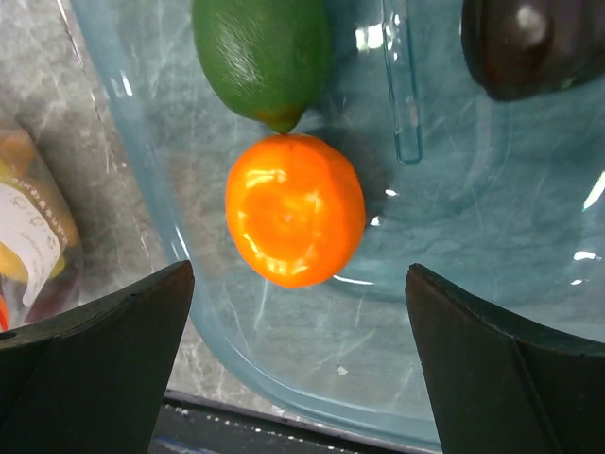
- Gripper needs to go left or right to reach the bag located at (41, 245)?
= left
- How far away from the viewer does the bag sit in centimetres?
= 25.1
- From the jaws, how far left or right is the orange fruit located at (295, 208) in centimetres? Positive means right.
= -0.2
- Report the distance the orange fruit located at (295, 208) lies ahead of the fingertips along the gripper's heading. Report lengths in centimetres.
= 4.4
